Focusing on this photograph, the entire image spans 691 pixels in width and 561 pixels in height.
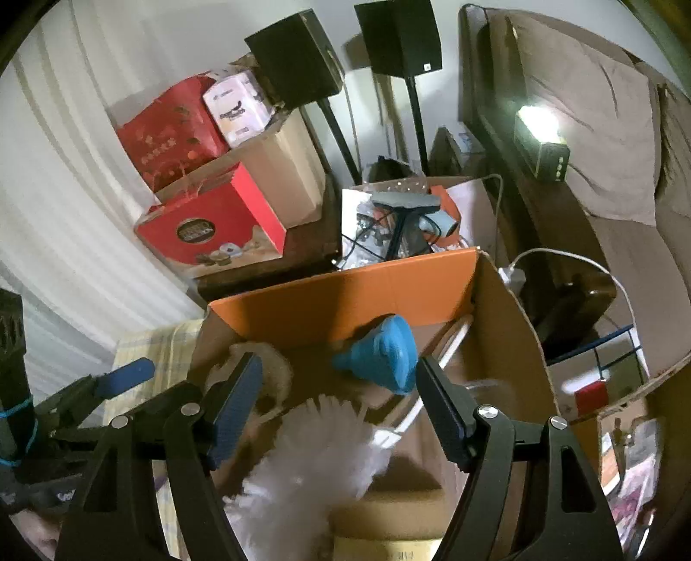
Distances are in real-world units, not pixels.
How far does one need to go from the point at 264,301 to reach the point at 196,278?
0.571 meters

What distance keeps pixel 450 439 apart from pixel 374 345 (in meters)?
0.118

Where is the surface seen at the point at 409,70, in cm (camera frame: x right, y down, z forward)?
(16.2, -49.5, 44.4)

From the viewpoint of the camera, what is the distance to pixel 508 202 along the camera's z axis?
440mm

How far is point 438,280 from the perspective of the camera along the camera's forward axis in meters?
0.192

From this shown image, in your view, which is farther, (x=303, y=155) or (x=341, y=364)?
(x=303, y=155)

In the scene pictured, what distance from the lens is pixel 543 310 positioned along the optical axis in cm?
30.8

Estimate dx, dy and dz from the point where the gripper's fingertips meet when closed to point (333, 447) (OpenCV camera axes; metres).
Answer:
(-0.004, 0.055, 0.003)

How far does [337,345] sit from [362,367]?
0.192 feet

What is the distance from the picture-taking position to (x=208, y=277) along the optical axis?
666mm

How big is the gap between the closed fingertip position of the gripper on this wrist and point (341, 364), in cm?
10.8

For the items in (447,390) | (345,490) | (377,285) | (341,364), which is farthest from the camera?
(341,364)

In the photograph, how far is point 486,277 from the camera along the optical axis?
0.564ft

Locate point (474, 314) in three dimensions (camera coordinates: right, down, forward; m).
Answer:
(0.121, 0.025, 0.213)

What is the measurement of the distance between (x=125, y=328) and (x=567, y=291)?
76.1 cm

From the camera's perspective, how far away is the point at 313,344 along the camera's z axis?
26.7cm

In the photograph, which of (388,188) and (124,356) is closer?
(124,356)

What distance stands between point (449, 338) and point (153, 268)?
1.947ft

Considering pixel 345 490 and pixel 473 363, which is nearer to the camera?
pixel 345 490

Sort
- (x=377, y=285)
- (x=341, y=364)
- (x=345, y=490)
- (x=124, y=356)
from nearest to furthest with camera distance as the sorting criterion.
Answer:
(x=345, y=490), (x=377, y=285), (x=341, y=364), (x=124, y=356)

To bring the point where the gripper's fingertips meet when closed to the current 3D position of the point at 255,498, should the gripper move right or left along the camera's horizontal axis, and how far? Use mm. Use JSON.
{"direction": "left", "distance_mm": 52}

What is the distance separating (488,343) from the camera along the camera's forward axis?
0.188 meters

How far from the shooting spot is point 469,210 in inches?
20.47

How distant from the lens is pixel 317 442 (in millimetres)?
138

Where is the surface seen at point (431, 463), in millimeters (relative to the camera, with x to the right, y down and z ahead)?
(75, 143, 172)

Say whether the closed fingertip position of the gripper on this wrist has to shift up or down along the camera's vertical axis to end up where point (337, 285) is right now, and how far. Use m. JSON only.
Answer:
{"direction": "up", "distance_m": 0.037}

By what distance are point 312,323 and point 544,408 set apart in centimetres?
19.5
